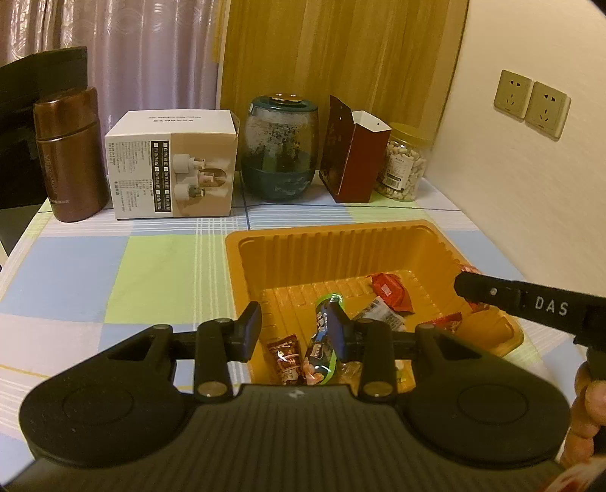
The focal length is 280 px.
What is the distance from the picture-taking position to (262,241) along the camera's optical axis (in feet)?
0.960

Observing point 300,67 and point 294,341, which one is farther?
point 300,67

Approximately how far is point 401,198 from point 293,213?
0.769 feet

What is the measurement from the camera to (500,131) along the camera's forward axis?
42.9cm

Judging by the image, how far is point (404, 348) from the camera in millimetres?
90

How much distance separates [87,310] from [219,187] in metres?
0.240

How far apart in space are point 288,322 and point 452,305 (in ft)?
0.661

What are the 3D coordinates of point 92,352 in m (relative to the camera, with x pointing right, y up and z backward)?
(-0.198, -0.111, -0.207)

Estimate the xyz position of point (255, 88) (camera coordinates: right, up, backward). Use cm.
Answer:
(-7.2, 26.9, -45.0)

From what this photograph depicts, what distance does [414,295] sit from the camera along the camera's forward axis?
339mm

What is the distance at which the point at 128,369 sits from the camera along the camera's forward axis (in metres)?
0.060

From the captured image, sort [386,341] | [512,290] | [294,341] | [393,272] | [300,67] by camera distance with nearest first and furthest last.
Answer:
[386,341]
[512,290]
[294,341]
[393,272]
[300,67]

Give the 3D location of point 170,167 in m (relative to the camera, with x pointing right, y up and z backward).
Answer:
(-0.167, 0.096, -0.344)

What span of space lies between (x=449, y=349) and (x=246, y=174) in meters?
0.412

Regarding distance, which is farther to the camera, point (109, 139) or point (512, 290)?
point (109, 139)

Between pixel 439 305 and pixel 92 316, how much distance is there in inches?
16.13

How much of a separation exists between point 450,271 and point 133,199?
436mm

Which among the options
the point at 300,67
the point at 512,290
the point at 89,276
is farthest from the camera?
the point at 300,67

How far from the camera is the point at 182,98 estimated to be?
3.623 ft

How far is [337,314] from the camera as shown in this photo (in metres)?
0.120

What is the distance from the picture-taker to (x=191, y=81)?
1070 millimetres

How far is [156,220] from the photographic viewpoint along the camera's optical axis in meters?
0.383

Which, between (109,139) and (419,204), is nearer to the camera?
(109,139)
